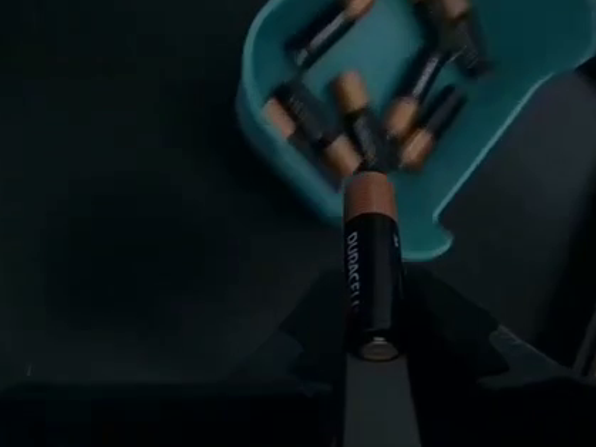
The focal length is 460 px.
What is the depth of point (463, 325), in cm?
7.3
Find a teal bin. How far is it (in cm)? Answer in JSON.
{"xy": [541, 16], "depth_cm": 22.1}
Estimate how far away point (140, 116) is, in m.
0.188
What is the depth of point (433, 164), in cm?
22.1
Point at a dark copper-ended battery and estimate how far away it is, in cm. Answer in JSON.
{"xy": [373, 268], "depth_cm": 9.5}
